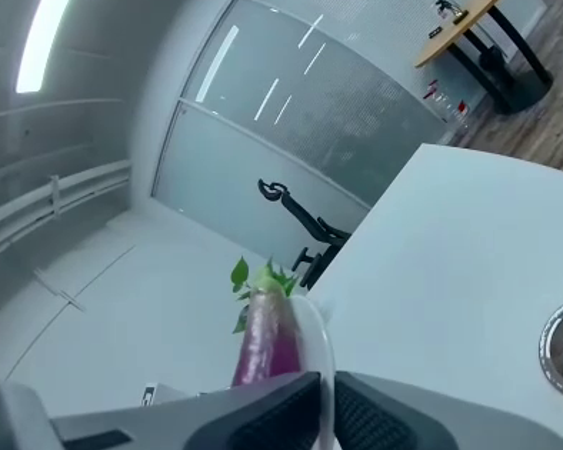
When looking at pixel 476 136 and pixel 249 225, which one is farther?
pixel 249 225

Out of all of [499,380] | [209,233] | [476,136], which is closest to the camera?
[499,380]

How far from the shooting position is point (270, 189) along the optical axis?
160.6 cm

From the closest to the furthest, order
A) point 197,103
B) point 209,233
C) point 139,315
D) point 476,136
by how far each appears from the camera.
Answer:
1. point 476,136
2. point 139,315
3. point 197,103
4. point 209,233

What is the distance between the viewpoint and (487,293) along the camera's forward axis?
132mm

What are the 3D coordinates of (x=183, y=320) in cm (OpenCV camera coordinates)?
(-85.8, 76.5, 170.1)

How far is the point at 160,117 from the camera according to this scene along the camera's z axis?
213.0 cm

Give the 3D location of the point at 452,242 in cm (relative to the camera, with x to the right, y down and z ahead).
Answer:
(20.4, 1.3, 21.1)

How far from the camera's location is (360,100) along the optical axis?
5.742 ft

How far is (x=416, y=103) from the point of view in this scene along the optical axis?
1.627 meters

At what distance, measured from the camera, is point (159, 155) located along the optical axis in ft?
7.468

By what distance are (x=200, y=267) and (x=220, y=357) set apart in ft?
3.089

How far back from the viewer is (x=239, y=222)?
2417 mm

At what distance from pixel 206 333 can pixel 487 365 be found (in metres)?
1.937

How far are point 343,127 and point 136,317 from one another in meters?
2.359

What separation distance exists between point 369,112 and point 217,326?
228.4cm

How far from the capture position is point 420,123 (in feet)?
5.499

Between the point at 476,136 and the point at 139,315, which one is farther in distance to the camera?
the point at 139,315

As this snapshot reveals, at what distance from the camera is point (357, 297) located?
1.162ft

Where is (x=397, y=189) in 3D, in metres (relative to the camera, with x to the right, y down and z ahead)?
(0.252, -0.088, 0.440)

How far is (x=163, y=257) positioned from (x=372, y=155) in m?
2.237

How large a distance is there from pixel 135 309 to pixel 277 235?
4.991 feet

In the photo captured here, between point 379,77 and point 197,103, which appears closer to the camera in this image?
point 379,77
